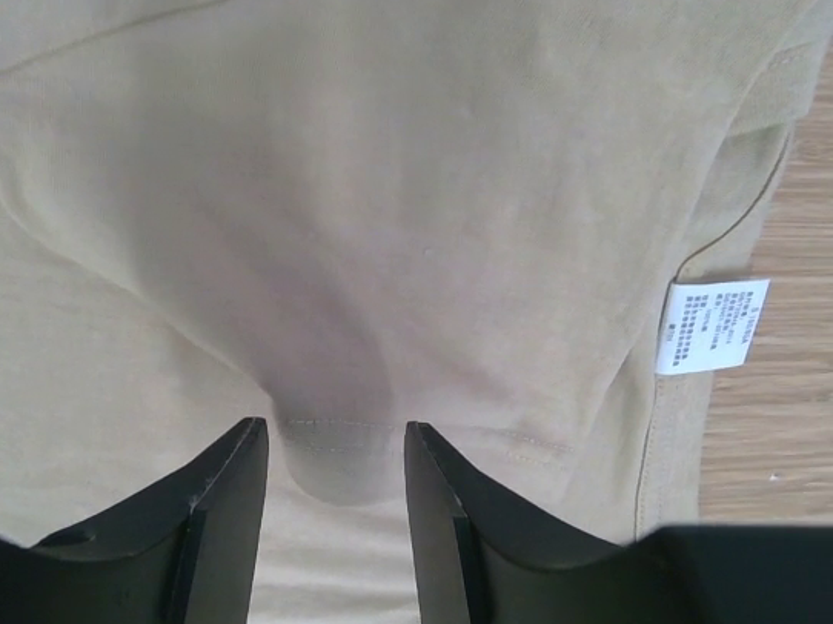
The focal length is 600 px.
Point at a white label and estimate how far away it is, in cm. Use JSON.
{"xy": [712, 318], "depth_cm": 18.8}
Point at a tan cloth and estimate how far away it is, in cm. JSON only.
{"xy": [349, 215], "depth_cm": 16.3}
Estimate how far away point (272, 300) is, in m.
0.172
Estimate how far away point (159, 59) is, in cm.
14.4
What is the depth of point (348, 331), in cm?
17.9
